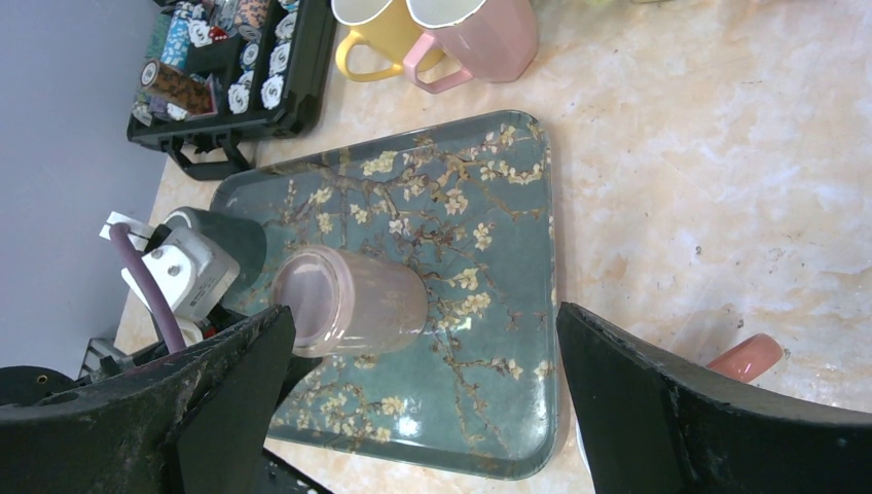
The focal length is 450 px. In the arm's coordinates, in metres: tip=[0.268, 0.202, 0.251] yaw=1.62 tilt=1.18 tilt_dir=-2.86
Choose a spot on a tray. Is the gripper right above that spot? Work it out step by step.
Tray: pixel (428, 198)
Spot straight below the gripper: (573, 342)
Offset right in the image ~ -0.126 m
Offset up in the image ~ 0.140 m
Image right, in the arm's axes = (cos(yaw), sin(yaw)) = (cos(1.62), sin(1.62)) = (-0.049, 0.999)
Image up, in the arm's axes = (-sin(yaw), cos(yaw)) = (-0.999, -0.049)
Move = offset right * image right + offset up * image up = -0.126 * (-0.049, 0.999) + 0.140 * (-0.999, -0.049) = (-0.134, -0.133) m
New position = tip + move = (0.268, 0.202) + (-0.134, -0.133) = (0.134, 0.069) m
Distance to move = sqrt((-0.134)**2 + (-0.133)**2) = 0.189 m
Lined up (within 0.02 m)? 0.189 >= 0.02, so no
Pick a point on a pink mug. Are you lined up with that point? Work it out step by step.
Pink mug: pixel (482, 31)
Spot straight below the gripper: (573, 342)
Offset right in the image ~ -0.029 m
Offset up in the image ~ 0.225 m
Image right, in the arm's axes = (cos(yaw), sin(yaw)) = (cos(1.62), sin(1.62)) = (-0.049, 0.999)
Image up, in the arm's axes = (-sin(yaw), cos(yaw)) = (-0.999, -0.049)
Move = offset right * image right + offset up * image up = -0.029 * (-0.049, 0.999) + 0.225 * (-0.999, -0.049) = (-0.223, -0.040) m
New position = tip + move = (0.268, 0.202) + (-0.223, -0.040) = (0.045, 0.162) m
Distance to move = sqrt((-0.223)**2 + (-0.040)**2) = 0.227 m
Lined up (within 0.02 m)? 0.227 >= 0.02, so no
